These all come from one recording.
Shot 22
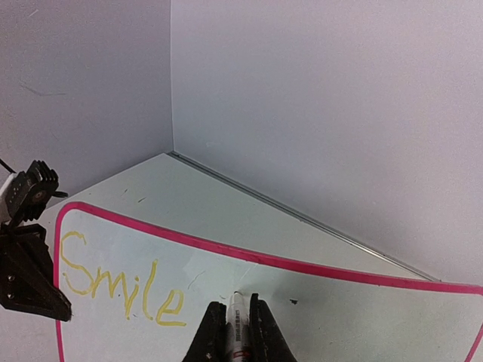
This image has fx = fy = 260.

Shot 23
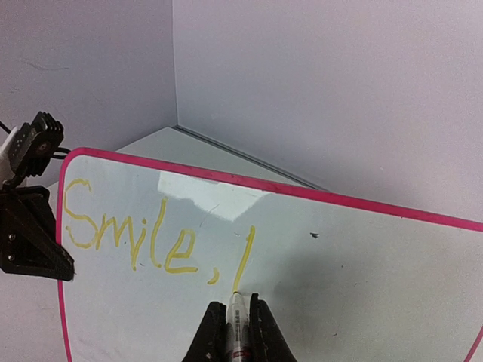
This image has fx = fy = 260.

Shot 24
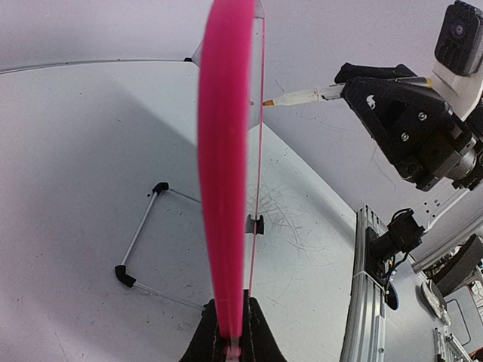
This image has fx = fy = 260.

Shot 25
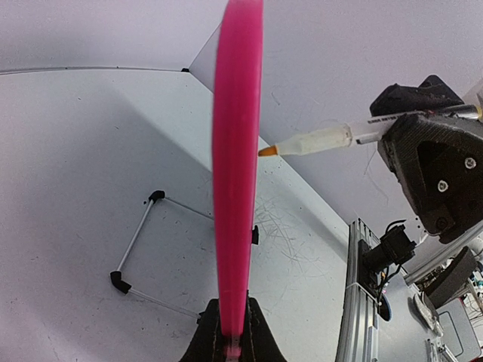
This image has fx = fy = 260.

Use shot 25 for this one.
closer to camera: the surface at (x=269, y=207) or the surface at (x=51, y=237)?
the surface at (x=51, y=237)
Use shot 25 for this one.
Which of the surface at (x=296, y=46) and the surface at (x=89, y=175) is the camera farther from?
the surface at (x=296, y=46)
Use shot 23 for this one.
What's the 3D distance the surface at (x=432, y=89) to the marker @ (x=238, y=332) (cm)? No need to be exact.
approximately 48 centimetres
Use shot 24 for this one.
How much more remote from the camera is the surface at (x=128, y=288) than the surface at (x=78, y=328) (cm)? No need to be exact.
approximately 6 centimetres
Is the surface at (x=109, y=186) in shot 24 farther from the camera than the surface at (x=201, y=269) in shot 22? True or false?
true
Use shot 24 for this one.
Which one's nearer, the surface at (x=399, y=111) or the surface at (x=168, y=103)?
the surface at (x=399, y=111)
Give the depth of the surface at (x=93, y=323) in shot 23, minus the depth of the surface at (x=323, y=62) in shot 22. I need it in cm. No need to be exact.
-27 centimetres
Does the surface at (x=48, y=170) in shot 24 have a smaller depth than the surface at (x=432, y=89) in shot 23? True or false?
true
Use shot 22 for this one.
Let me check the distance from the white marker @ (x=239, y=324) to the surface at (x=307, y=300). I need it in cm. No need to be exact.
approximately 8 centimetres
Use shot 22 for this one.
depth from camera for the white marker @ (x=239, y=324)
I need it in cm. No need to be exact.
approximately 8 centimetres
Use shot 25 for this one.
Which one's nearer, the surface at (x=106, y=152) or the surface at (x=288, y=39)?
the surface at (x=106, y=152)
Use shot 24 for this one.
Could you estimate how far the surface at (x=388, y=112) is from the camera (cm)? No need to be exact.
approximately 16 centimetres
